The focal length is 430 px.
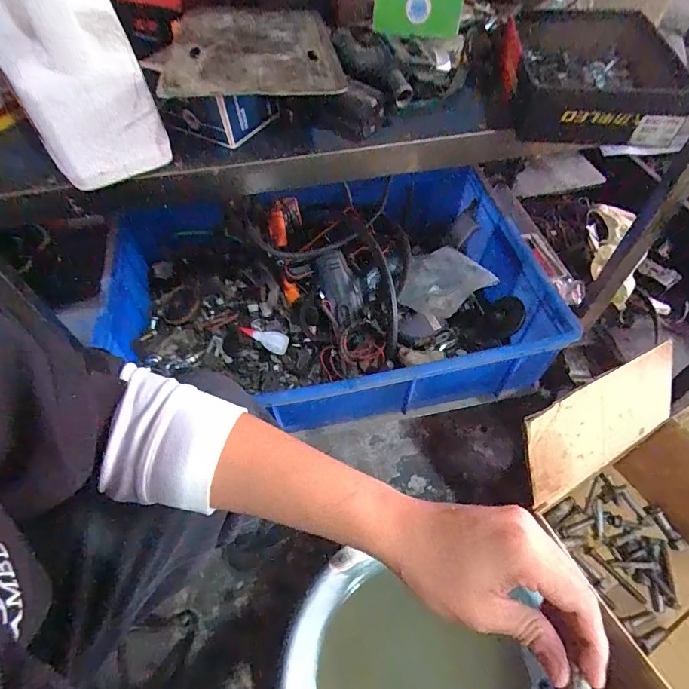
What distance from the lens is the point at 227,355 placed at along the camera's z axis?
77.2 centimetres

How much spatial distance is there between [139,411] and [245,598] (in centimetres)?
59.8

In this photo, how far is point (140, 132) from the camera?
408mm

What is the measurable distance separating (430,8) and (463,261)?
361 mm

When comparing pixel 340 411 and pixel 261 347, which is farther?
pixel 261 347

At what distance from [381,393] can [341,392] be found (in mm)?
68

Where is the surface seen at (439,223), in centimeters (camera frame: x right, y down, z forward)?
(18.8, -23.9, 84.2)

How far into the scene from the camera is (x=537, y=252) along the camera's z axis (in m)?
0.945

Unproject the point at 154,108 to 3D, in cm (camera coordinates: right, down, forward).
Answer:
(-17.2, -21.2, 38.5)

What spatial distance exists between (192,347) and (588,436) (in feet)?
2.171

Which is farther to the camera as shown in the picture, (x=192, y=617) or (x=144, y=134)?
(x=192, y=617)

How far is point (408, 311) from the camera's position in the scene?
2.291 feet

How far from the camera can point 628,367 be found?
24.12 inches

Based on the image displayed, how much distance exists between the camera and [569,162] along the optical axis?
147.8cm

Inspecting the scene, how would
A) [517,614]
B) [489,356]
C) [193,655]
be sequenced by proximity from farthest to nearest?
[193,655]
[489,356]
[517,614]

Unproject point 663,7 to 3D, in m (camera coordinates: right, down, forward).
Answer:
(0.406, -0.428, 0.543)

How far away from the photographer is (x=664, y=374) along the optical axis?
65.5 cm

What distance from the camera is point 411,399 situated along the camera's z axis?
2.262 feet

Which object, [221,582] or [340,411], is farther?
[221,582]

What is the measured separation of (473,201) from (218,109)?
0.582 metres

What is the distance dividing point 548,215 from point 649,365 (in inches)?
24.65

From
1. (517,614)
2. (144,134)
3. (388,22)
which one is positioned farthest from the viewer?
(388,22)

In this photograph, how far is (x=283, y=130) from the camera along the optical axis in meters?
0.502
